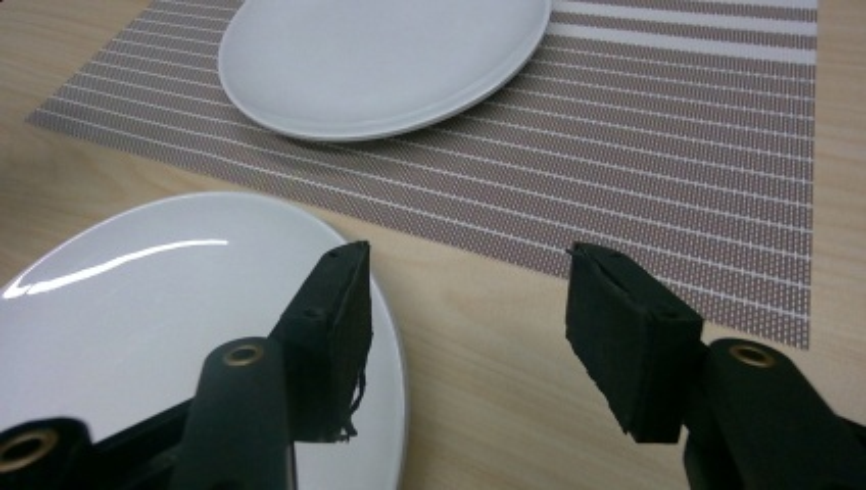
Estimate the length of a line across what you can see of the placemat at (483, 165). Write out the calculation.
Actual span ≈ 33.6 cm
Edge pixels: (151, 157), (812, 174)
Span in the image = √((812 - 151)² + (174 - 157)²) = 661 px
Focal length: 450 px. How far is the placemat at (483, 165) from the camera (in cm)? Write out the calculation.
Distance = focal length × actual span / span in the image = 450 × 33.6 / 661 = 22.9 cm
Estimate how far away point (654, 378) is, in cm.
7.1
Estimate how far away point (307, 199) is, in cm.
22.5
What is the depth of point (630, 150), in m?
0.209
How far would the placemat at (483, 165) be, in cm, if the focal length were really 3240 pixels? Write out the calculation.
Distance = focal length × actual span / span in the image = 3240 × 33.6 / 661 = 164.7 cm
